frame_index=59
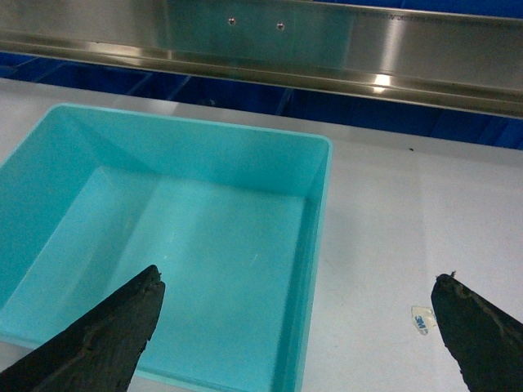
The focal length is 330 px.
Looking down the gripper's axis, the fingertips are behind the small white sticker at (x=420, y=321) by 0.144 metres.
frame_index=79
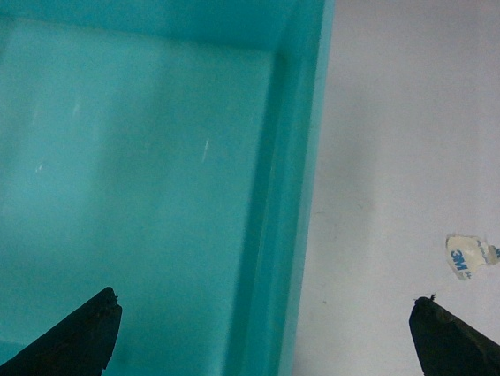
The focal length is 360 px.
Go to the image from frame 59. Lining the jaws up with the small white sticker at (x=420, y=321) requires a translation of 0.137 metres to the right and 0.190 metres down.
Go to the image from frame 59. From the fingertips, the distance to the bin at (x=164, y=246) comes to 0.299 metres.
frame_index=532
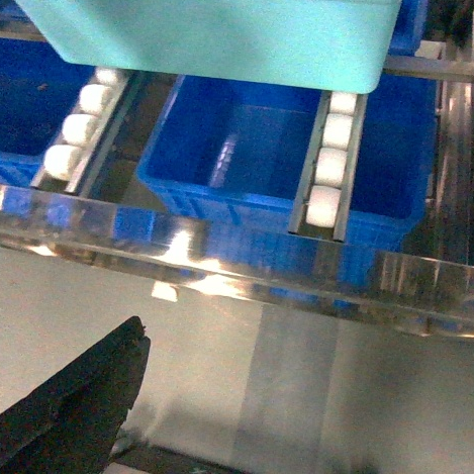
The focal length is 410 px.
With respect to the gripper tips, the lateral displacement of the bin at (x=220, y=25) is 0.055 metres to the left.
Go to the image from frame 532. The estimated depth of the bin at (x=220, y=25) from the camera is 0.299 metres.
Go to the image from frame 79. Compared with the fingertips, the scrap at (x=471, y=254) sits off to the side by 0.137 metres to the right.
